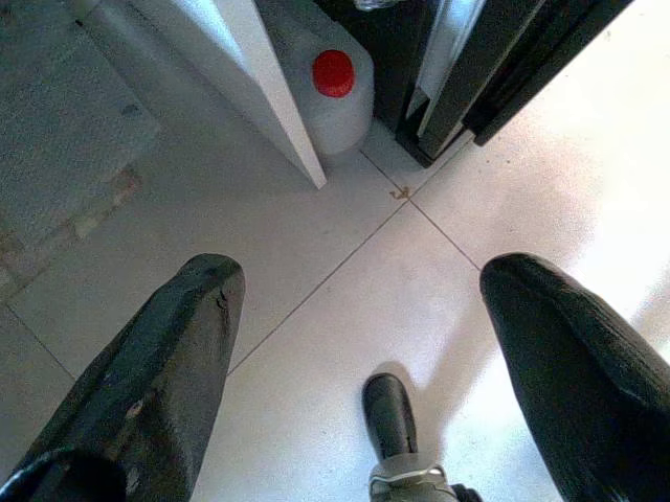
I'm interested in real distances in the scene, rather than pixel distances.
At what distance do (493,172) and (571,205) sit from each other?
12.5 cm

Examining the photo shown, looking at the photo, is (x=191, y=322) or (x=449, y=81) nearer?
(x=191, y=322)

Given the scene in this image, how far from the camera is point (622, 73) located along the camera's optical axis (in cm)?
66.0

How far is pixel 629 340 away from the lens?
0.07m

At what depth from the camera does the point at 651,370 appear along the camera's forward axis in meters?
0.06

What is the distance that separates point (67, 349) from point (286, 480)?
394 mm

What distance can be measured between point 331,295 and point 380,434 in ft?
0.69

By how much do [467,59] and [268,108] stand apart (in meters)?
0.18

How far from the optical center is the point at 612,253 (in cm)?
63.3

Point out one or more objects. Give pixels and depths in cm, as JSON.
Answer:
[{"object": "tiled floor", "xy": [345, 272], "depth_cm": 65.4}, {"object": "red cap", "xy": [332, 73], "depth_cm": 42.9}, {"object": "pale plastic jug", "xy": [330, 95], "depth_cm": 44.5}]

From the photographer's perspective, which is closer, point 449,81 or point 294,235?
point 449,81

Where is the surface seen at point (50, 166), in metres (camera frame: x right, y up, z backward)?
(-0.469, 0.135, -0.694)

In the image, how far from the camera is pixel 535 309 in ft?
0.27

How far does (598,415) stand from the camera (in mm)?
64

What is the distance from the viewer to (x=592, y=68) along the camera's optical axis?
0.66 metres

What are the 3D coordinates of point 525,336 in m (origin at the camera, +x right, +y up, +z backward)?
(0.038, -0.018, -0.086)

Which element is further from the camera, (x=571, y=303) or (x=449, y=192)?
(x=449, y=192)

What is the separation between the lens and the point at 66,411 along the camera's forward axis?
0.06m
